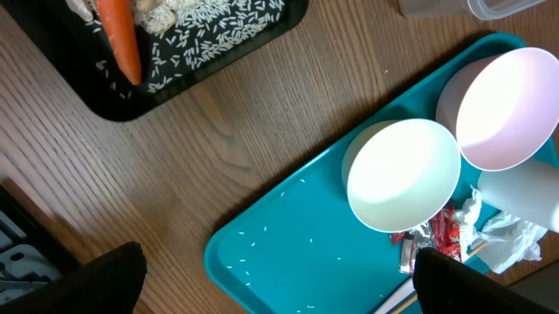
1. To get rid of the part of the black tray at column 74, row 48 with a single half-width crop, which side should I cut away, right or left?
Left
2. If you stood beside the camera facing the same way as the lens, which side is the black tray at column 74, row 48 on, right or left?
Left
